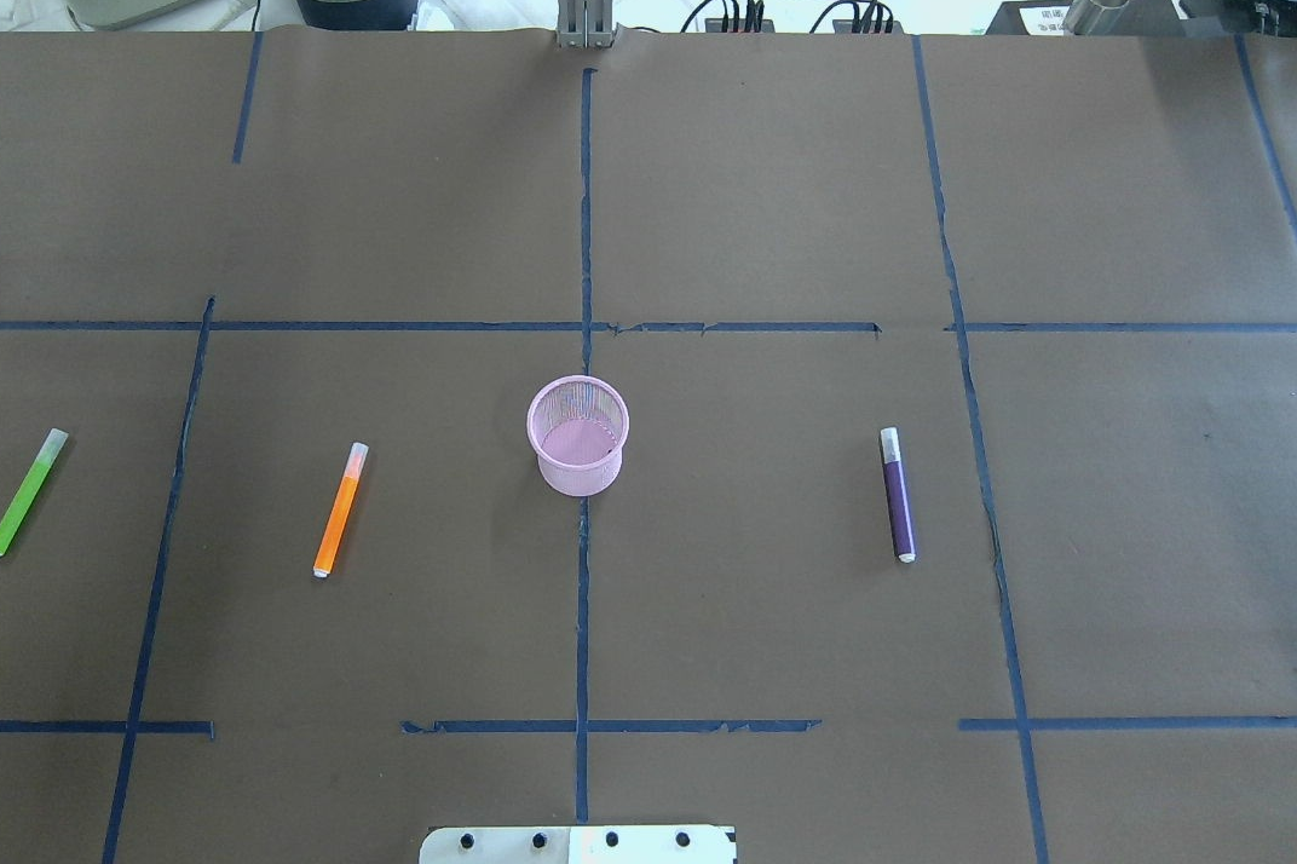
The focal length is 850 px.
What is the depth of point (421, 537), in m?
0.82
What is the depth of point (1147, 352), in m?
0.89
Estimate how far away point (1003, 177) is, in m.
0.97
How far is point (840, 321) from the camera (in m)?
0.90
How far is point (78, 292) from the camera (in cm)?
90.7
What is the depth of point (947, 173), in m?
0.97
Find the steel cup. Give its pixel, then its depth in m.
(1085, 16), 1.079 m
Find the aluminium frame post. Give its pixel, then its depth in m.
(584, 19), 0.990 m
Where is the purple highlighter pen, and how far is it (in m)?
(899, 507), 0.825 m
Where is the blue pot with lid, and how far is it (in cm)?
(338, 11), 109.9 cm
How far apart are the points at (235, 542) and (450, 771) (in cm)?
30.0
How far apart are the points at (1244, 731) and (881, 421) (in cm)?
41.8
